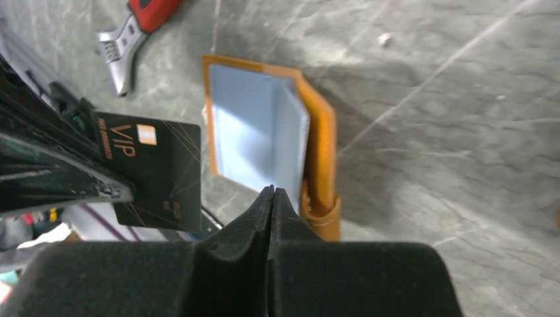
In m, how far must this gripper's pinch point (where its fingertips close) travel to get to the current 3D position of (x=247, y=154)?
0.08

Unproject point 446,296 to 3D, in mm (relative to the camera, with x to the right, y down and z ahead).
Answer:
(17, 14, 30)

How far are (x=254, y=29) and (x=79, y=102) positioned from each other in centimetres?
36.5

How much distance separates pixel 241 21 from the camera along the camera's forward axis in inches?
7.35

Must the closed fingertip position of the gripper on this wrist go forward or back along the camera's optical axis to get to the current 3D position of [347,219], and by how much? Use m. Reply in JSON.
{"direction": "forward", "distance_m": 0.048}

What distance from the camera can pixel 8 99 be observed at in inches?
5.48

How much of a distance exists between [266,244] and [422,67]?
111 millimetres

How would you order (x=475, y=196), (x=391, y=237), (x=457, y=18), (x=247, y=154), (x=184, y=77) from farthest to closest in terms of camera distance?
(x=184, y=77), (x=247, y=154), (x=391, y=237), (x=475, y=196), (x=457, y=18)

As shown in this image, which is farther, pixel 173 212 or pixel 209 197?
pixel 209 197

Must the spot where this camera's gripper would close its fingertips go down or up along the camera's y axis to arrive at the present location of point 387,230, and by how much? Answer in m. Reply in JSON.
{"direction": "down", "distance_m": 0.028}

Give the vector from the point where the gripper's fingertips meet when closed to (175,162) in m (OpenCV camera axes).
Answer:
(-0.059, -0.016, 0.019)

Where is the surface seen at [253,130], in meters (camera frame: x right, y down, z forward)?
(-0.023, -0.019, 0.206)

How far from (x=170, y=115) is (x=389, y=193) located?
0.22m

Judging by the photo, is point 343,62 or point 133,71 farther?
point 133,71

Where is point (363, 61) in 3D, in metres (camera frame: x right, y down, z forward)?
(0.041, -0.050, 0.149)

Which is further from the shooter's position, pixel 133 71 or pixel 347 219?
pixel 133 71

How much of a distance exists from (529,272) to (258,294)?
0.15 metres

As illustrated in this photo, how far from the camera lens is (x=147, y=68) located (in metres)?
0.28

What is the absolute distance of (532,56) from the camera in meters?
0.11

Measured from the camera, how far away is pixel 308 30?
161mm

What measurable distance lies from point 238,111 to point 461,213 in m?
0.15

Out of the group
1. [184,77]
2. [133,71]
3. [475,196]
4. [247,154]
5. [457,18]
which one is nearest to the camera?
[457,18]

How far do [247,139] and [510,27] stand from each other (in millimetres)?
159

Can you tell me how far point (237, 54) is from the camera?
200 millimetres

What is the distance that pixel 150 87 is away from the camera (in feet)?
0.94

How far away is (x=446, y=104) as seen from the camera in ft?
0.44

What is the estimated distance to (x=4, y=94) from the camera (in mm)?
139
